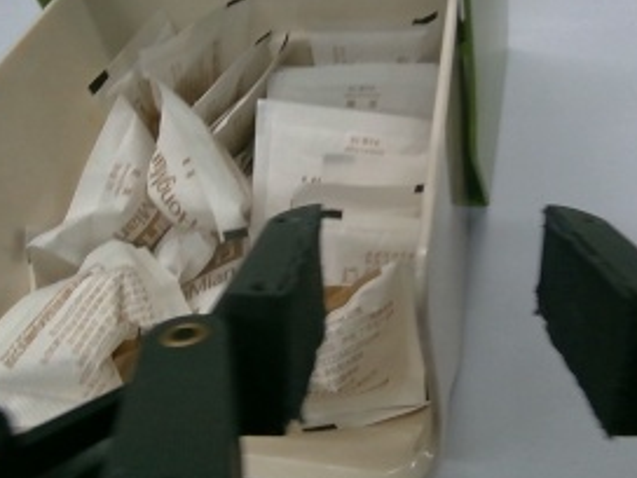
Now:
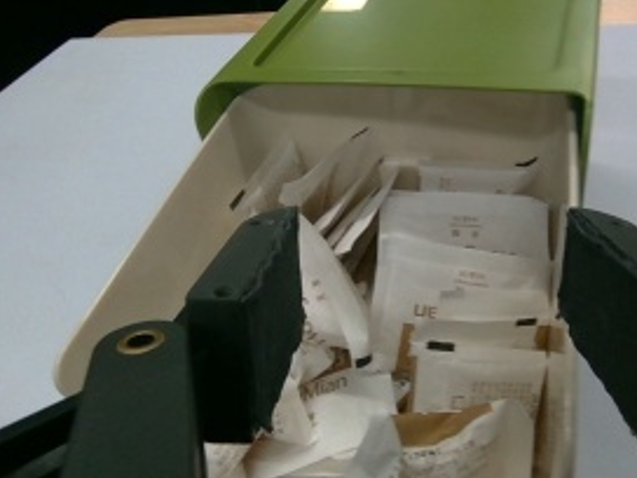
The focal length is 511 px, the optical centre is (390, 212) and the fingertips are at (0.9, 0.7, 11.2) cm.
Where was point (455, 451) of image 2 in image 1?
[340, 320]
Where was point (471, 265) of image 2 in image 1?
[364, 131]
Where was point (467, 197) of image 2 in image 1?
[365, 68]
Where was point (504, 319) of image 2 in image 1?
[401, 185]
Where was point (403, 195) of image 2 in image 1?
[295, 71]
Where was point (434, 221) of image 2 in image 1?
[327, 93]
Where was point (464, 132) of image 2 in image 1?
out of view
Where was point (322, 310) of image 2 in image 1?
[191, 187]
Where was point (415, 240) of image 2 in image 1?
[299, 106]
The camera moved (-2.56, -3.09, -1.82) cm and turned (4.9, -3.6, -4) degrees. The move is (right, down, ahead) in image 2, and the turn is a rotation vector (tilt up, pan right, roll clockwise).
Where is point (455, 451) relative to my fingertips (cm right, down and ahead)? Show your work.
Same point in image 1: (340, 320)
Lens distortion: small
Without the rotation = (340, 320) rotated by (-4.9, 3.6, 4) degrees = (362, 363)
Parallax in x = 362 - 455 = -93 px
Pixels from centre = 362 - 390 = -28 px
Depth = (focal length * move right - pixels from centre * move ahead) / parallax = (511 * (-2.56) - (-28) * (-1.82)) / (-93) = (-1308.16 - 50.96) / (-93) = -1359.12 / (-93) = 14.6 cm
Right of the camera = (x - centre x) * depth / focal length = (455 - 390) * 14.6 / 511 = 1.9 cm
Down from the camera = (y - centre y) * depth / focal length = (451 - 212) * 14.6 / 511 = 6.8 cm
From the fingertips = (right, down, depth) - fingertips = (1.9, 6.8, 14.6) - (0.9, 0.7, 11.2) = (1.0, 6.1, 3.4) cm
Between the fingers? no
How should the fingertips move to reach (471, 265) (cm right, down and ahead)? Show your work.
Same point in image 1: (364, 131)
Lens distortion: small
Without the rotation = (364, 131) rotated by (-4.9, 3.6, 4) degrees = (400, 175)
Parallax in y = 175 - 265 = -90 px
Pixels from centre = 175 - 212 = -37 px
Depth = (focal length * move down - pixels from centre * move ahead) / parallax = (511 * (-3.09) - (-37) * (-1.82)) / (-90) = (-1578.99 - 67.34) / (-90) = -1646.33 / (-90) = 18.3 cm
Right of the camera = (x - centre x) * depth / focal length = (471 - 390) * 18.3 / 511 = 2.9 cm
Down from the camera = (y - centre y) * depth / focal length = (265 - 212) * 18.3 / 511 = 1.9 cm
From the fingertips = (right, down, depth) - fingertips = (2.9, 1.9, 18.3) - (0.9, 0.7, 11.2) = (2.0, 1.2, 7.1) cm
Between the fingers? no
